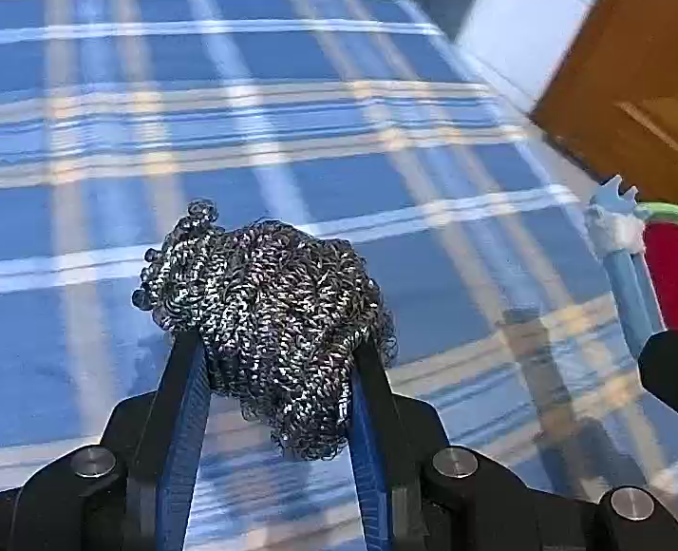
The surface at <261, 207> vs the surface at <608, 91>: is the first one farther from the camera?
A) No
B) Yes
A) No
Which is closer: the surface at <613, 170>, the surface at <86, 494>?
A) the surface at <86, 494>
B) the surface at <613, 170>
A) the surface at <86, 494>
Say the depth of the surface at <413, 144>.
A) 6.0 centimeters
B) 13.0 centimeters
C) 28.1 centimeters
C) 28.1 centimeters
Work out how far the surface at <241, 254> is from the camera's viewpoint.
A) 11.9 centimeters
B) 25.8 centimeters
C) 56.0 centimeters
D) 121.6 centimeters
A) 11.9 centimeters
